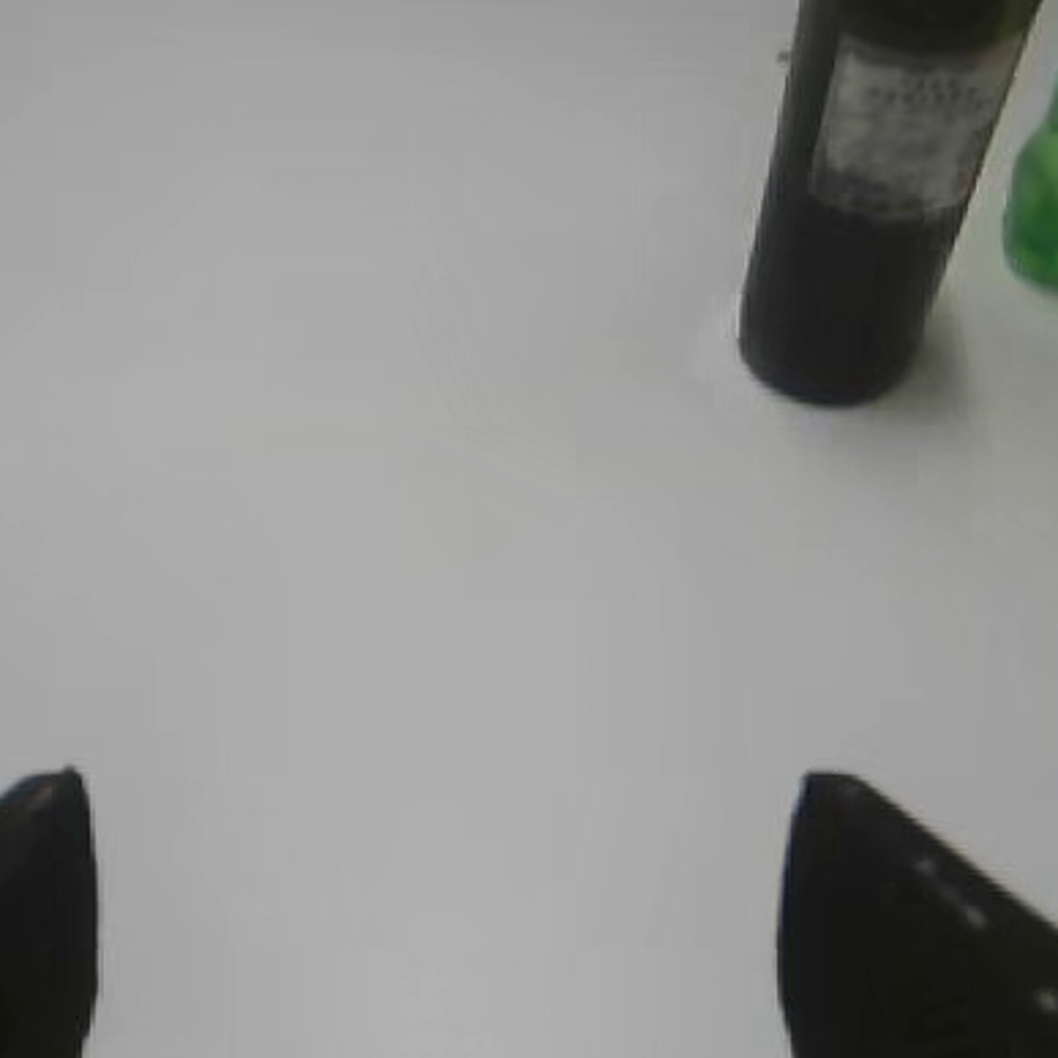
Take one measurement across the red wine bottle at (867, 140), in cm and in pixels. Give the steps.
True size ≈ 5.8 cm
Endpoints: (780, 123), (980, 163)
Size in pixels = √((980 - 780)² + (163 - 123)²) = 204 px
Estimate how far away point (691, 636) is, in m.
0.39
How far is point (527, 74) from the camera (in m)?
0.56
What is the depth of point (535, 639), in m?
0.39
